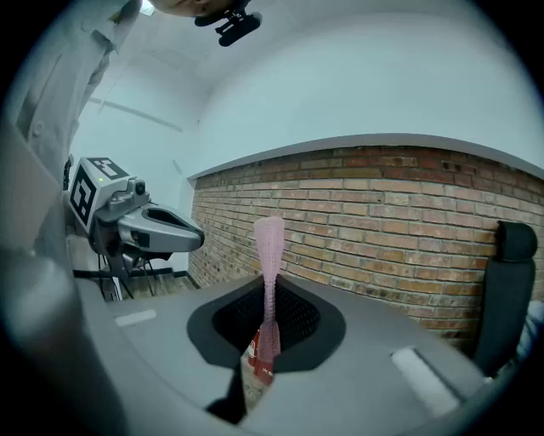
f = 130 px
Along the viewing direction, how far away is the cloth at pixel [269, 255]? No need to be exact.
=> 0.10 meters
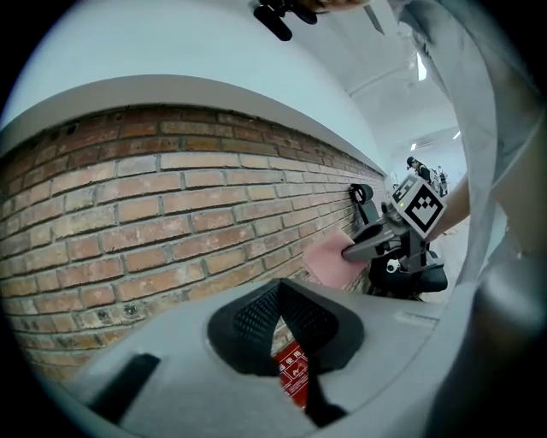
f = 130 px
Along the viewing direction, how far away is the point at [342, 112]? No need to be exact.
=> 0.84 meters
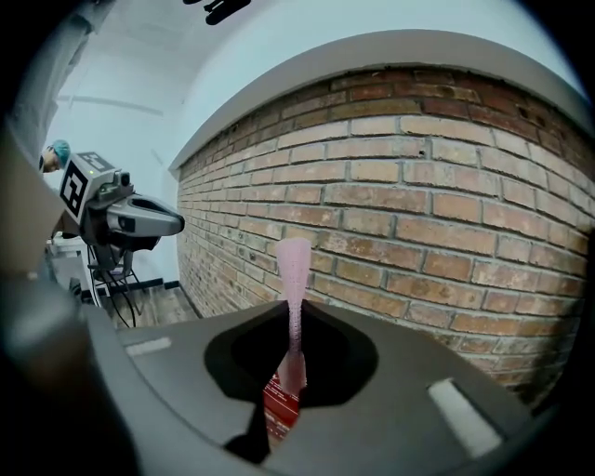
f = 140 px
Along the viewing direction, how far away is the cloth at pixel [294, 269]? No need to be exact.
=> 0.11 meters
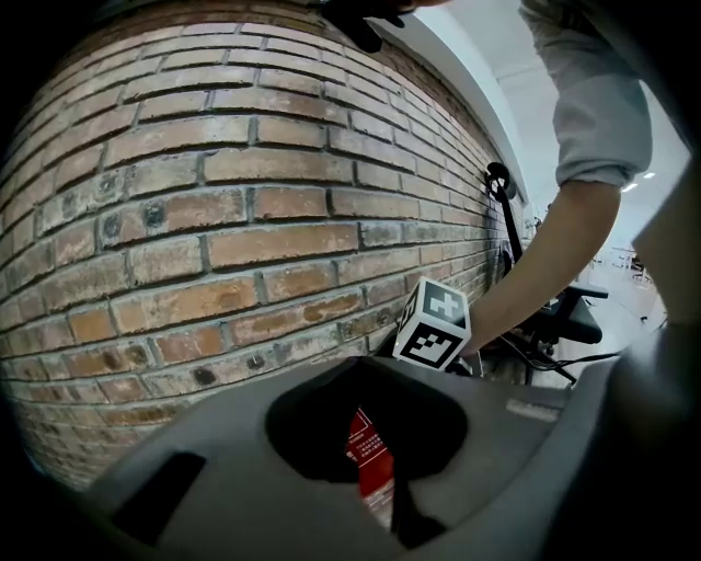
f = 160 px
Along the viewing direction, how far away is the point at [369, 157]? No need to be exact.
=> 0.28 meters
